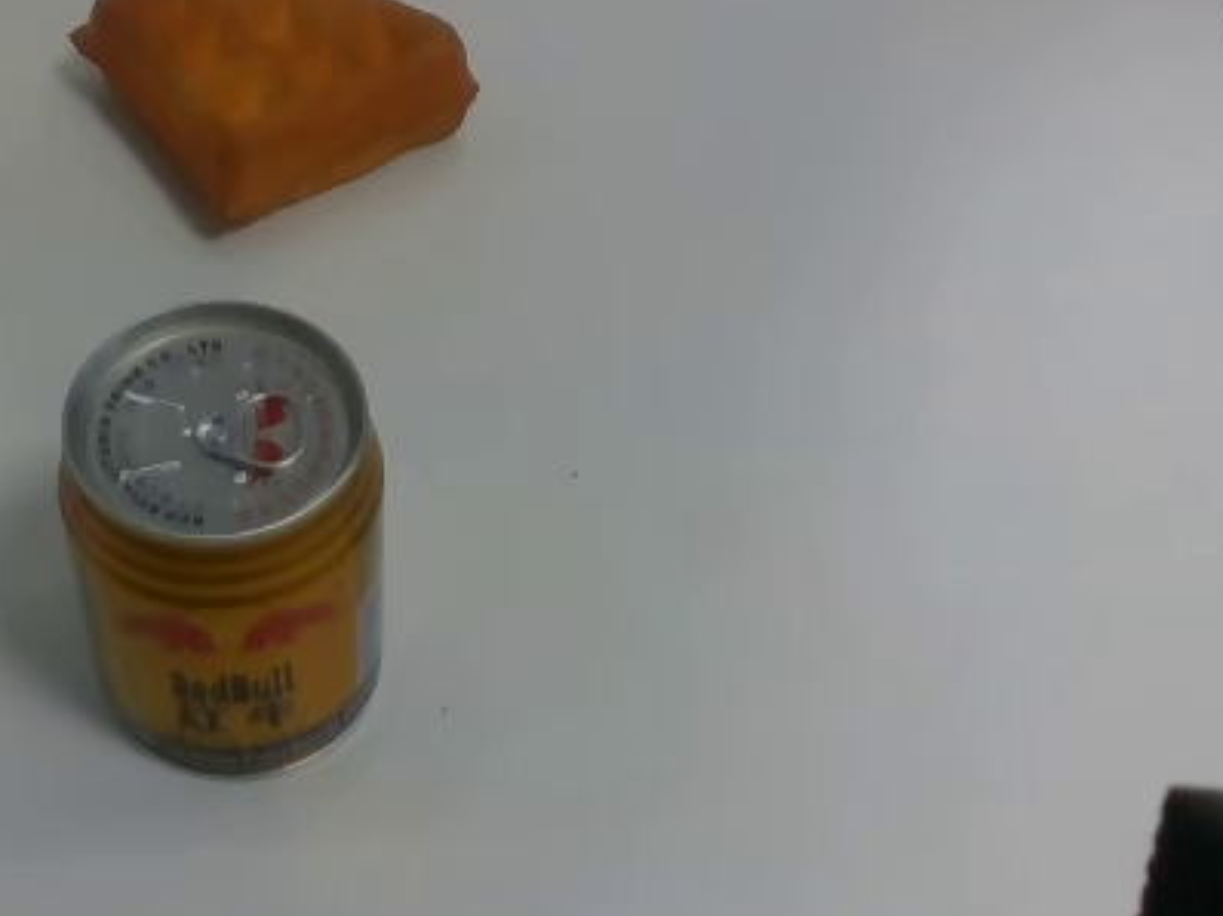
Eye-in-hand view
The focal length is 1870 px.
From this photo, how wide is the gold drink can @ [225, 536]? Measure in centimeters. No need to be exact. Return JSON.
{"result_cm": 6}
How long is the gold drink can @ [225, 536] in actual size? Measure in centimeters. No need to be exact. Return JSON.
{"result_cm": 10}
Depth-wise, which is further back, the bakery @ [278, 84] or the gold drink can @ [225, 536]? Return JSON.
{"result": "bakery"}
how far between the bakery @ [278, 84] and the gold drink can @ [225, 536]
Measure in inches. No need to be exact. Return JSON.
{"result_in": 7}
